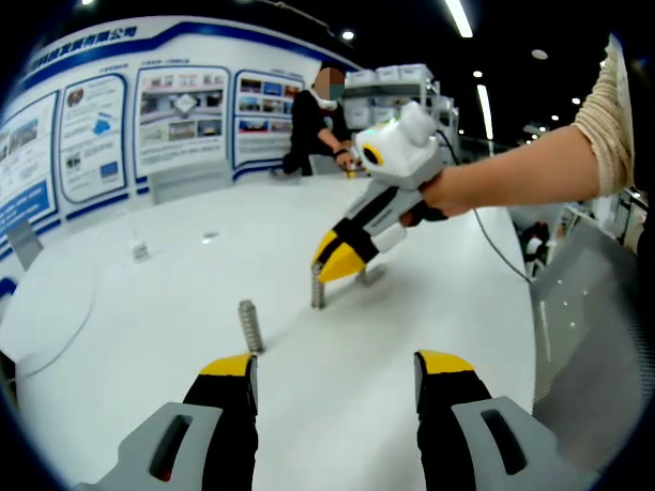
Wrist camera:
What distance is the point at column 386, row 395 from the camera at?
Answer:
Along the camera's viewing axis, the point at column 386, row 395 is 6.0 in out.
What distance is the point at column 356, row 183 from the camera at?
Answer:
Along the camera's viewing axis, the point at column 356, row 183 is 46.5 in out.
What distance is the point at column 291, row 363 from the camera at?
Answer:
Along the camera's viewing axis, the point at column 291, row 363 is 7.3 in out.
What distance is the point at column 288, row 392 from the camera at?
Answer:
Along the camera's viewing axis, the point at column 288, row 392 is 6.1 in out.
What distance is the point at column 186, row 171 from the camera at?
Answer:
Along the camera's viewing axis, the point at column 186, row 171 is 34.3 in out.
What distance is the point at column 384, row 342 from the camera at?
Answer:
Along the camera's viewing axis, the point at column 384, row 342 is 8.2 in out.
